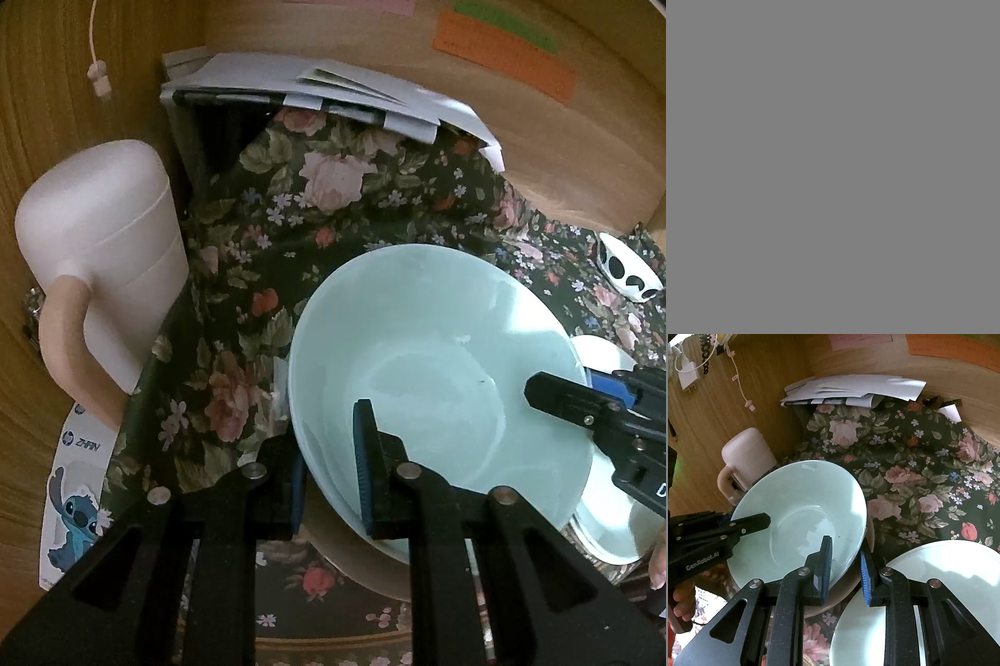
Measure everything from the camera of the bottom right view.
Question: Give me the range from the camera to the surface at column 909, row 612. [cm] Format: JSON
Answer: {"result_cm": 4.6}

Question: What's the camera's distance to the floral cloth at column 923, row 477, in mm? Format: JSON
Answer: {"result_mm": 219}

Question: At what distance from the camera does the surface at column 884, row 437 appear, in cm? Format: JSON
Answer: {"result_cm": 23.3}

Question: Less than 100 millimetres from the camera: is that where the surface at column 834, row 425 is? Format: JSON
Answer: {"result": false}

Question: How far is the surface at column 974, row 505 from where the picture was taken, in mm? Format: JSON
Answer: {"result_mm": 159}

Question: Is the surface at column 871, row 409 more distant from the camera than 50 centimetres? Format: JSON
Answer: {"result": false}

